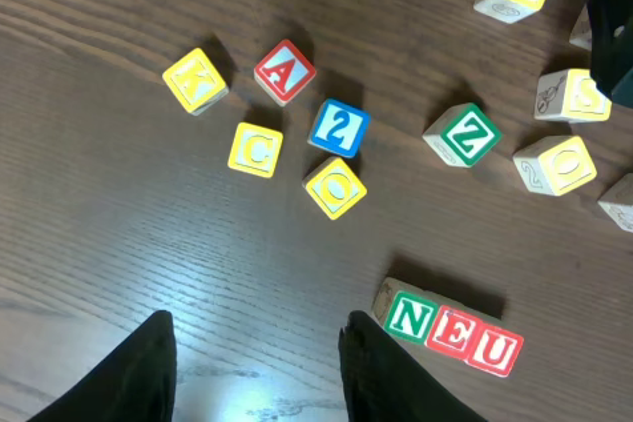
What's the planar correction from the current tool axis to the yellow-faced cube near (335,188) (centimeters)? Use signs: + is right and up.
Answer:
5.2, -5.2
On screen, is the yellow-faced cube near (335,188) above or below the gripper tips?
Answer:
above
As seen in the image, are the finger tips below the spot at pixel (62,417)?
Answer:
no
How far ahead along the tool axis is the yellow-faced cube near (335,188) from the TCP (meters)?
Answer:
0.175
